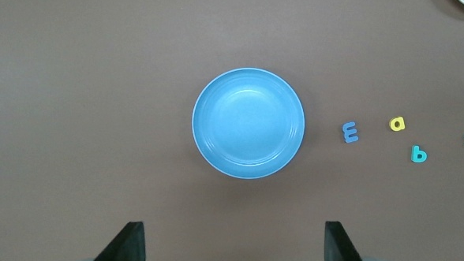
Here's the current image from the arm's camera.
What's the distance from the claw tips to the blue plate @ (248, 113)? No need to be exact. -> About 39 cm
